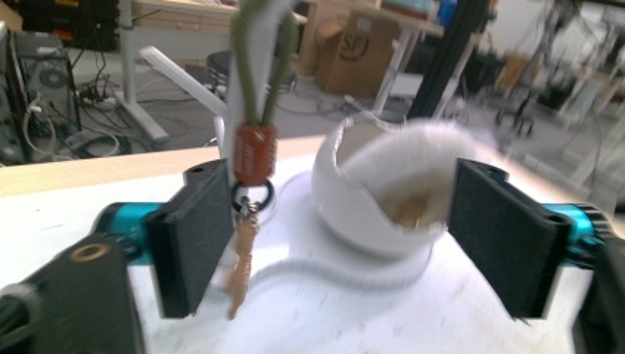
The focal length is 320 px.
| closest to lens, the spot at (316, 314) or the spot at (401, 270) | The spot at (316, 314) |
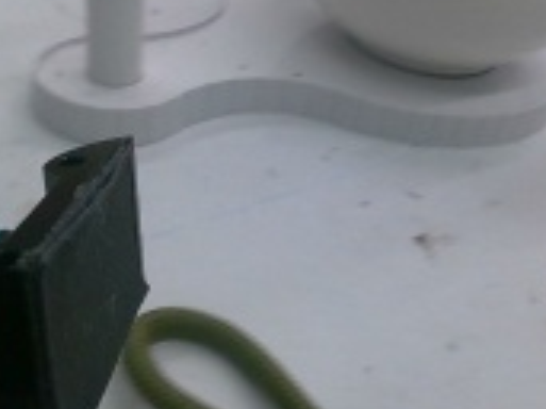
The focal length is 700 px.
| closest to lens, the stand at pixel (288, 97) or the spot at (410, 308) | The spot at (410, 308) |
